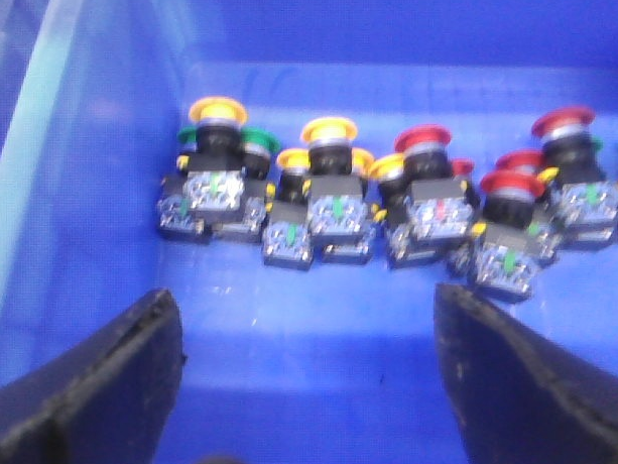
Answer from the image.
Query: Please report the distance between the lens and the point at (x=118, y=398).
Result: Approximately 8.1 cm
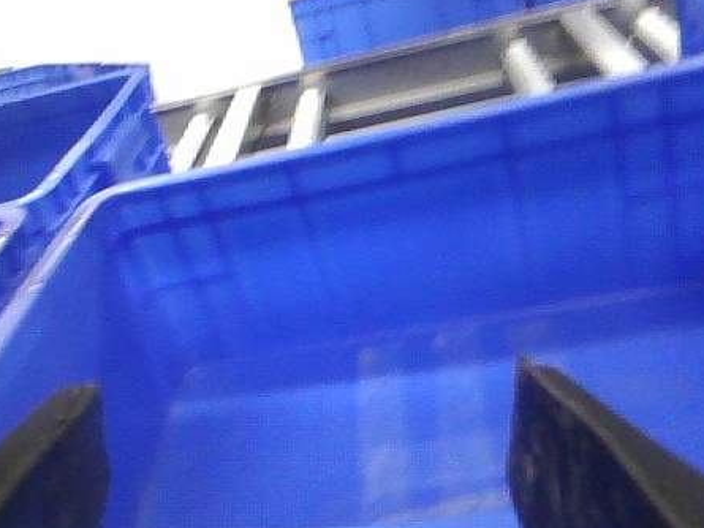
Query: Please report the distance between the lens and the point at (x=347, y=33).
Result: Approximately 150.9 cm
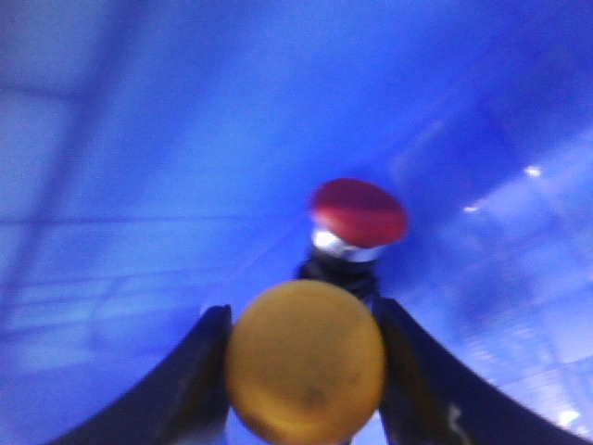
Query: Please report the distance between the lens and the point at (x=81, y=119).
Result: Approximately 13.8 cm
